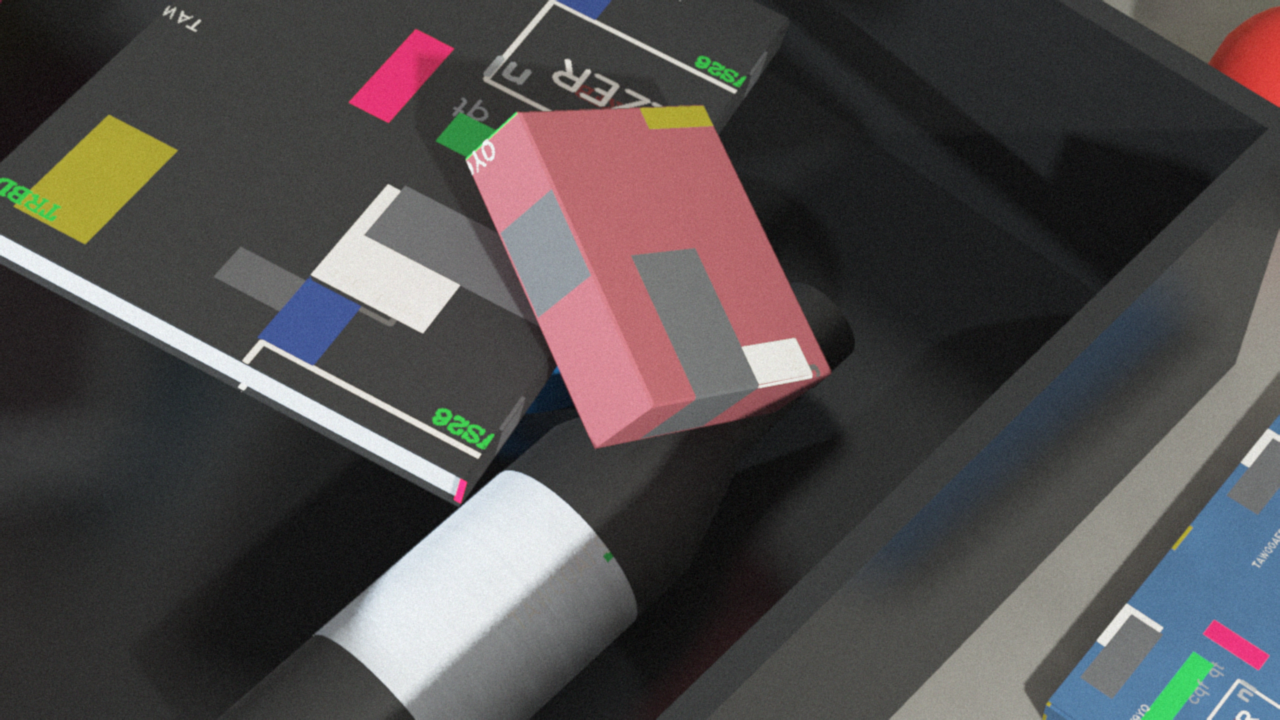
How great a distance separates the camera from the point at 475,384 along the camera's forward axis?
1.991ft

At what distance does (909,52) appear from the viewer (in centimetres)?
73.9

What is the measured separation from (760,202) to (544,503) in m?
0.18

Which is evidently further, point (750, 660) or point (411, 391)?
point (411, 391)

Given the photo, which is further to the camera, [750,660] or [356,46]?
[356,46]

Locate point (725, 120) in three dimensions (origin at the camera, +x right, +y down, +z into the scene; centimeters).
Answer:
(2.8, -7.8, 71.4)

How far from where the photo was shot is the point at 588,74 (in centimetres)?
70.1

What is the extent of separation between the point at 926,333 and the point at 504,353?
0.18m

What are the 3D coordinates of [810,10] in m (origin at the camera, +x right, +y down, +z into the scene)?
(0.060, -0.122, 0.766)

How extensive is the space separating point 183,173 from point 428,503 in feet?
0.46

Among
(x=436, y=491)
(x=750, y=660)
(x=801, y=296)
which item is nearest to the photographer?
(x=750, y=660)

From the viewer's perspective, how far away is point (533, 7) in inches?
28.18

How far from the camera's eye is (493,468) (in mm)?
716

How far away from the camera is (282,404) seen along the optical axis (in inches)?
23.66

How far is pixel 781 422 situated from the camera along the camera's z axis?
722 millimetres

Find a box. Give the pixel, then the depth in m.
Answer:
(646, 269), 0.613 m

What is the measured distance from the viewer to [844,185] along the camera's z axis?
778 millimetres

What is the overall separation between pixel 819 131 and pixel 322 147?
214 mm
